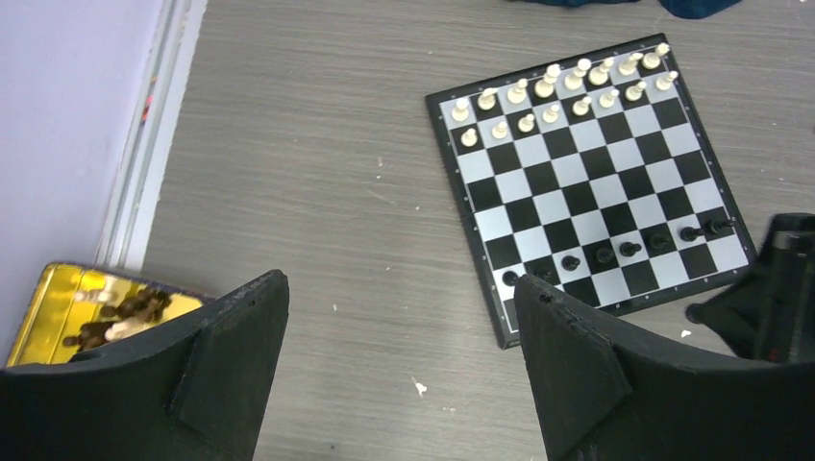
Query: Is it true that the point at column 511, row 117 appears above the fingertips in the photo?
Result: yes
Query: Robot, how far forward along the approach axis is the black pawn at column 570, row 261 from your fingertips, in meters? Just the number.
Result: 0.165
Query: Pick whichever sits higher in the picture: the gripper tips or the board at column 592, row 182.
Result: the board at column 592, row 182
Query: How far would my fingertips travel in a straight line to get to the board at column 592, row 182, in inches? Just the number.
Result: 14.1
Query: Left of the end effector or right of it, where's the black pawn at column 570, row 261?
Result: right
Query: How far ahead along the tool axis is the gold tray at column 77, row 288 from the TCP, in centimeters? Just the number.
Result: 14.7
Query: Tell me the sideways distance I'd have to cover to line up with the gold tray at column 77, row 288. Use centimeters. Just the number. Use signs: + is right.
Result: -33.9
